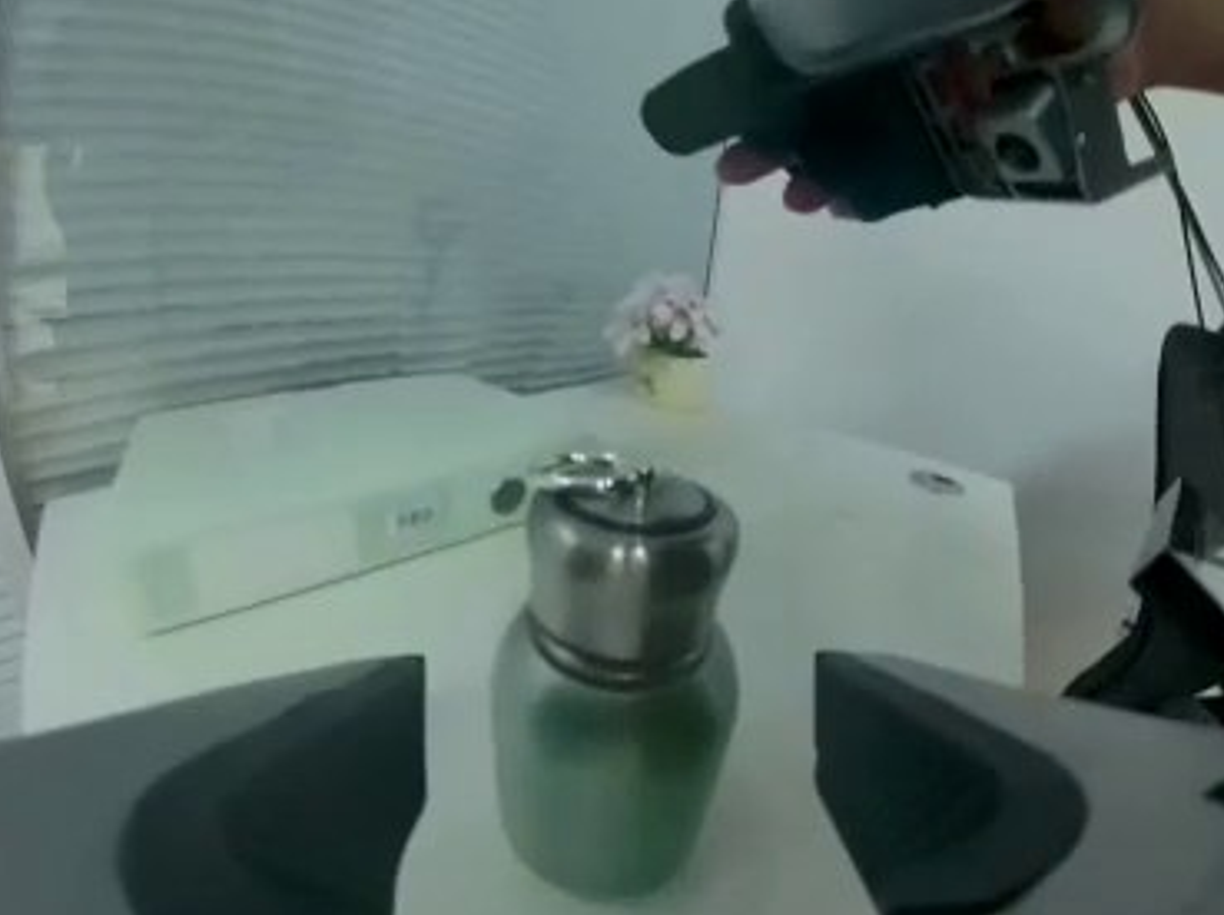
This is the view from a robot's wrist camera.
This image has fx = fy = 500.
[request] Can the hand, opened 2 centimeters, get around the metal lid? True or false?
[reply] False
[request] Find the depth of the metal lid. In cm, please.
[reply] 10
